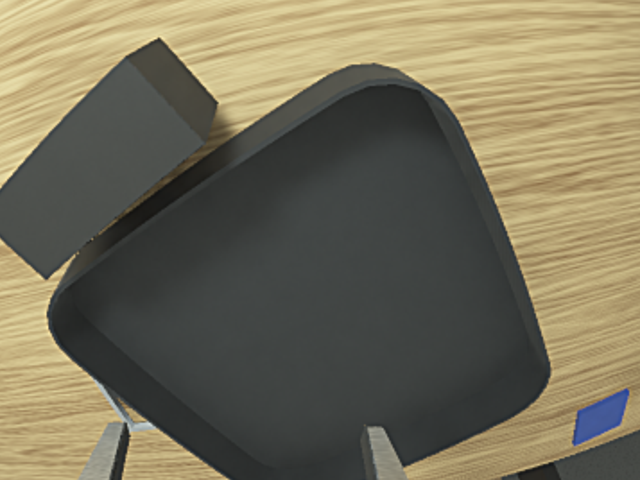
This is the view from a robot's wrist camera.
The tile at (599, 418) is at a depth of 375 mm.
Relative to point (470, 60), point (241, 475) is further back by 103 mm.
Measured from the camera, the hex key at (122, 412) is 300 mm away.
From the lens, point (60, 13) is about 176 mm away.
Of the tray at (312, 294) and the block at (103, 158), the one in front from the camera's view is the block.
